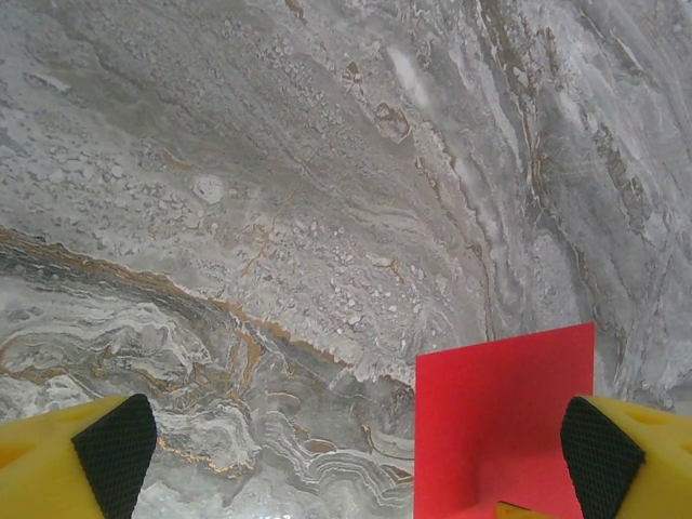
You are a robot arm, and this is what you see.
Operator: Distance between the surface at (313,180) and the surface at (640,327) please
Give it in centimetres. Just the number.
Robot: 35.1
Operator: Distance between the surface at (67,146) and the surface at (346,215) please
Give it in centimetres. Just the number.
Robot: 10.3
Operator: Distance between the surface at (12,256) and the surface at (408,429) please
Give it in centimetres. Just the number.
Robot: 17.6
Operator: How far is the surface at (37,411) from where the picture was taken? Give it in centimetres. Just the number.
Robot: 12.3
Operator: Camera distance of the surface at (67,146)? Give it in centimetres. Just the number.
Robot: 12.6
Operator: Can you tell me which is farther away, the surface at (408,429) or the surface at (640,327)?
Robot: surface at (640,327)
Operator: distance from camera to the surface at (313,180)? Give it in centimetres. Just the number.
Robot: 17.5
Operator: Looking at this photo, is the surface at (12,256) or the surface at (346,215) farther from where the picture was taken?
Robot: surface at (346,215)
